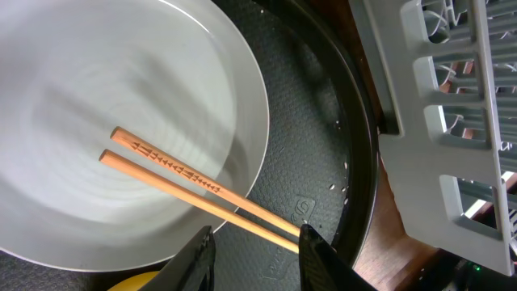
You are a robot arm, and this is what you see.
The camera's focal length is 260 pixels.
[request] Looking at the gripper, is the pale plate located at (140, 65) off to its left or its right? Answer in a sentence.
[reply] In this image, the pale plate located at (140, 65) sits on the gripper's left.
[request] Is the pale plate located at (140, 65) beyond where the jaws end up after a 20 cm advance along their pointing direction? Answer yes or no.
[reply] No.
